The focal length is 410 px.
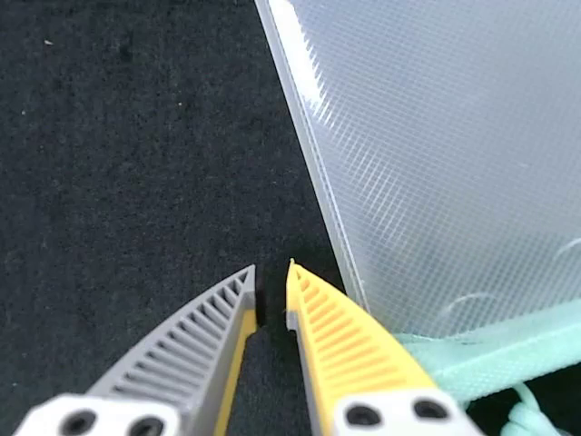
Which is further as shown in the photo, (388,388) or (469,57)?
(469,57)

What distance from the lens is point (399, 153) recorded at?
0.153m

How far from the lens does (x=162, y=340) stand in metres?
0.102

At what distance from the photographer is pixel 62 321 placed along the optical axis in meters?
0.160

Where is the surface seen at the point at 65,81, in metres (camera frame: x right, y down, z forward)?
(-0.088, -0.054, 0.170)

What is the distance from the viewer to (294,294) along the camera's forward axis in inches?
4.96

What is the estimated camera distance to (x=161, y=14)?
0.555 ft

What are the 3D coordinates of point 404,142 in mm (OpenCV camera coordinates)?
(46, -26, 153)

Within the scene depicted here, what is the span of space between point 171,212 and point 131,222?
1.6 centimetres

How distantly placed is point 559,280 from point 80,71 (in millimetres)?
198

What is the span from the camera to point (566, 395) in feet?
0.448

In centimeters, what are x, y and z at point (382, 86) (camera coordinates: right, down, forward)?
(3.9, -4.8, 15.7)

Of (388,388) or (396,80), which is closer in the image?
(388,388)

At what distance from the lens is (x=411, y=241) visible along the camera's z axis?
15.0 cm

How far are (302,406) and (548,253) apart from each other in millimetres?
102

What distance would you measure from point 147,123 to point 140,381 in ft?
0.348

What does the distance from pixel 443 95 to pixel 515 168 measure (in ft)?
0.120

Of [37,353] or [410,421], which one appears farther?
[37,353]

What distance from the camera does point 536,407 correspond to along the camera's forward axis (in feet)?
0.419

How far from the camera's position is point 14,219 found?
166 mm

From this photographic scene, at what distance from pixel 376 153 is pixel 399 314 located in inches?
2.33
